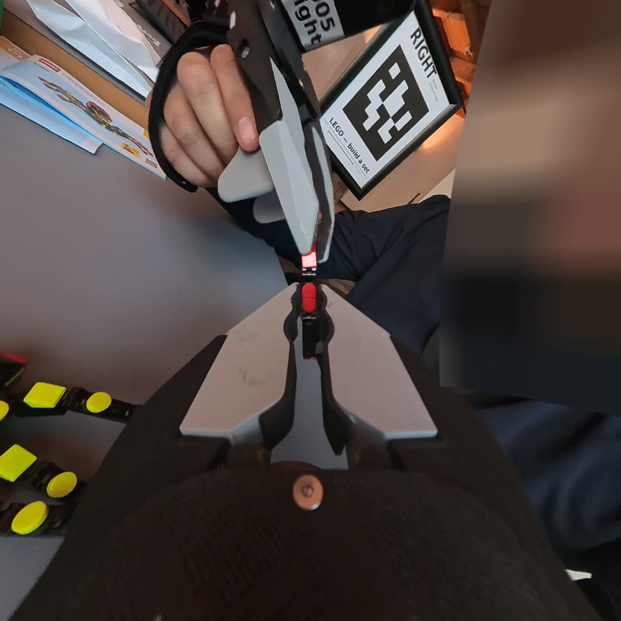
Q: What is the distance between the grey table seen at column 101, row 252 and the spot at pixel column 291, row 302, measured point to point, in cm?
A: Roughly 16.3 cm.
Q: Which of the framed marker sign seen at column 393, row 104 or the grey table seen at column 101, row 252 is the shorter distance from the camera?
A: The grey table is in front.
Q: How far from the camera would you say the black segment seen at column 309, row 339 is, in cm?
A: The depth is 13.3 cm.
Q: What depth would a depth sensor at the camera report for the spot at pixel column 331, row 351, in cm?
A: It's roughly 8.9 cm from the lens.
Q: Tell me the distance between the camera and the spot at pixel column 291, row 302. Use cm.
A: That's 11.3 cm.
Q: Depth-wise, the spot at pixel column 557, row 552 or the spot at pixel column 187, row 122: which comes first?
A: It's the spot at pixel column 187, row 122.
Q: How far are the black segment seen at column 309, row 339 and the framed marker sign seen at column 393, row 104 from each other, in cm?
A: Straight line: 69.3 cm.
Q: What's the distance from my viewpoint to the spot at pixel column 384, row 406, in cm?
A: About 7.0 cm from the camera.
